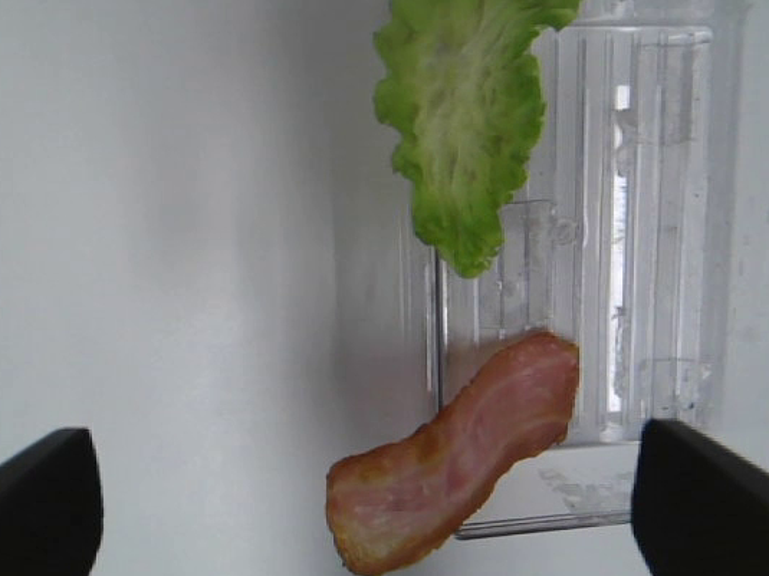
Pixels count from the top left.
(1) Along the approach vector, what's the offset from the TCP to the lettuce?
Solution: Approx. 13.7 centimeters
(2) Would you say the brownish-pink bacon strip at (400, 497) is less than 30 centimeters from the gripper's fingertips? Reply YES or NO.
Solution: YES
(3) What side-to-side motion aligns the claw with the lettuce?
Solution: Right: 3.3 centimeters
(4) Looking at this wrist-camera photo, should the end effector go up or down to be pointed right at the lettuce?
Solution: Up
